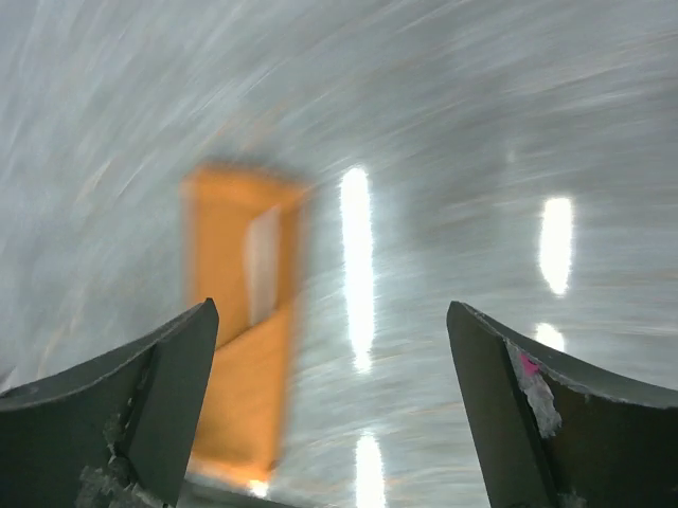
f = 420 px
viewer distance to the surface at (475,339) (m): 0.12
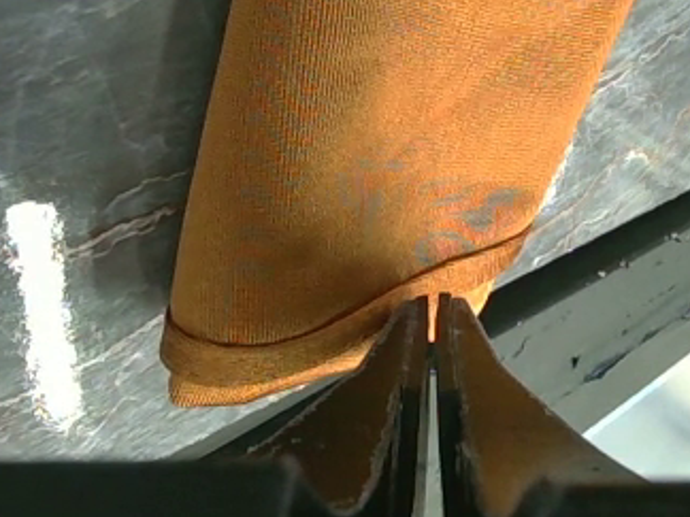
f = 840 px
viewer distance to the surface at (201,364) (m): 0.14
